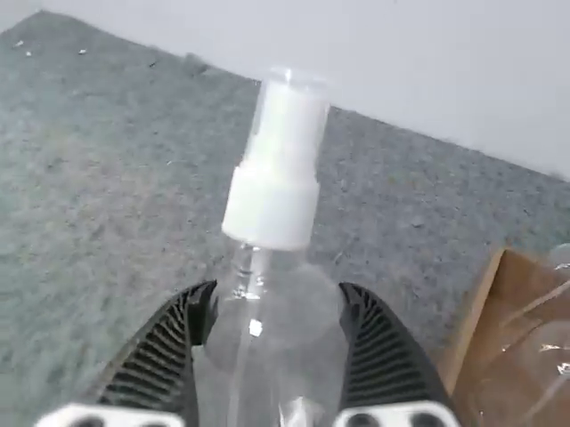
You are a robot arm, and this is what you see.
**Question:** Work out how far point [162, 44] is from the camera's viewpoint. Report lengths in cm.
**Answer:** 55.4

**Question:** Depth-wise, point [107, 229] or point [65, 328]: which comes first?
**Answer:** point [65, 328]

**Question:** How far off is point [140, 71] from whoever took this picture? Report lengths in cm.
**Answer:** 50.1

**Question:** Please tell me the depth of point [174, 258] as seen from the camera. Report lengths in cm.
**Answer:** 34.9

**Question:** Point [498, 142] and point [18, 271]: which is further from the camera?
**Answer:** point [498, 142]

